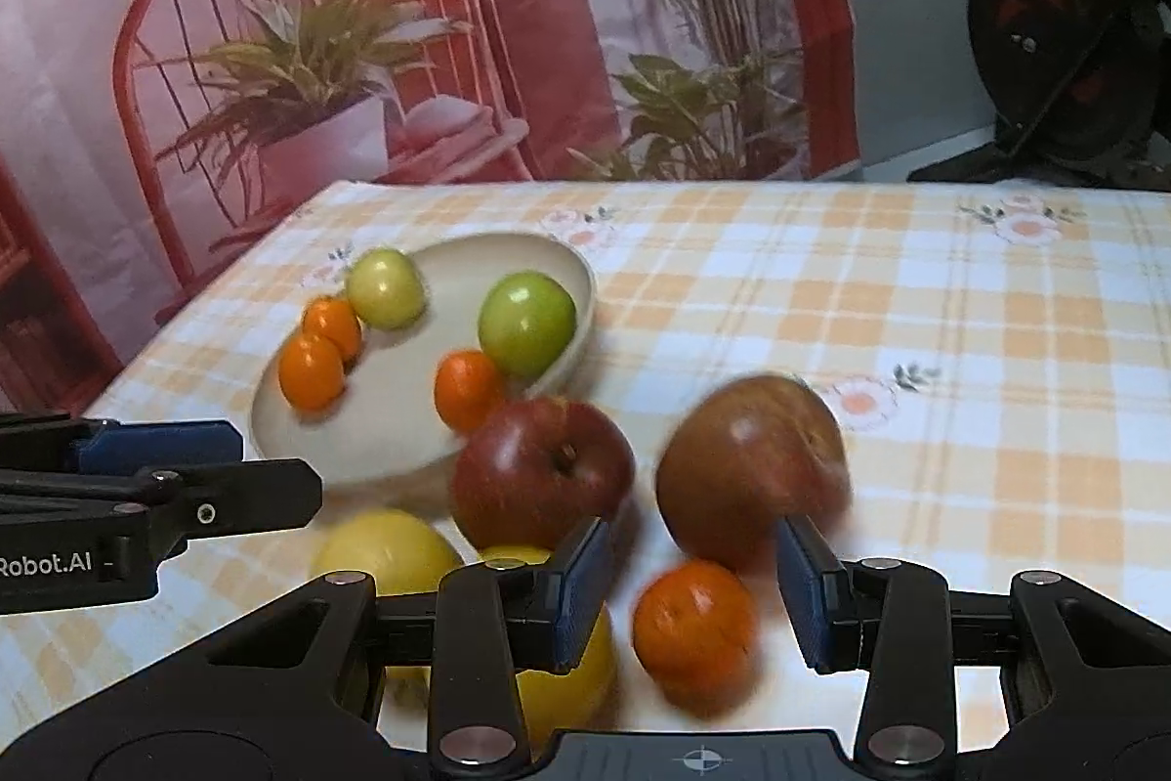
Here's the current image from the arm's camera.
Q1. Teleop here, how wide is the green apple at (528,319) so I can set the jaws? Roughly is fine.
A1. About 5 centimetres.

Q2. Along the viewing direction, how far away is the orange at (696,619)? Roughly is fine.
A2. About 20 centimetres.

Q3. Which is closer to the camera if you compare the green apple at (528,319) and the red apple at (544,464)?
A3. The red apple.

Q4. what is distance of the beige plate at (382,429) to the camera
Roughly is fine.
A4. About 34 centimetres.

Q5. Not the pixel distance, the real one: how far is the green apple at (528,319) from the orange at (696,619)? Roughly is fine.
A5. About 17 centimetres.

